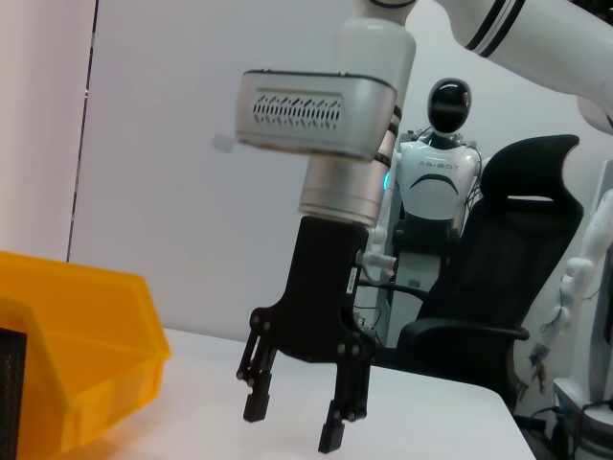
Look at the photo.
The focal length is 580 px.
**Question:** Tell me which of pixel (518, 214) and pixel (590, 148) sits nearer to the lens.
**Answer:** Pixel (518, 214).

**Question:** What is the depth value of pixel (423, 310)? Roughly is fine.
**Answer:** About 193 centimetres.

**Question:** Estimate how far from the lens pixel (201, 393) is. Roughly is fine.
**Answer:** About 58 centimetres.

